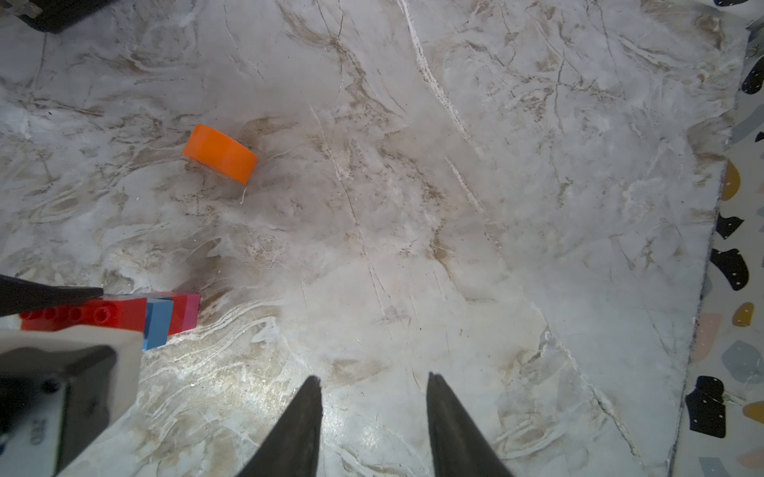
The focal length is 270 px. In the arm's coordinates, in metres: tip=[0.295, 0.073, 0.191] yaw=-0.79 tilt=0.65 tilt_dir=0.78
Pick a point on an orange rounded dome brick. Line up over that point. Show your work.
Orange rounded dome brick: at (211, 146)
Where the gripper would land: (376, 324)
Error right in the picture ≈ -0.159 m
Error up in the picture ≈ 0.155 m
Picture right, in the arm's axes = (cos(yaw), sin(yaw)) = (cos(-0.79), sin(-0.79)) = (0.704, -0.710)
Picture up, in the arm's axes = (-sin(yaw), cos(yaw)) = (0.710, 0.704)
Move = error right × picture right + error up × picture up = -0.159 × (0.704, -0.710) + 0.155 × (0.710, 0.704) = (-0.002, 0.222) m
Target = tip + move = (0.295, 0.073) + (-0.002, 0.222) = (0.293, 0.295) m
Distance to move = √((-0.002)² + 0.222²) = 0.222 m
Lined up before the move (within 0.02 m)? 0.222 ≥ 0.02, so no
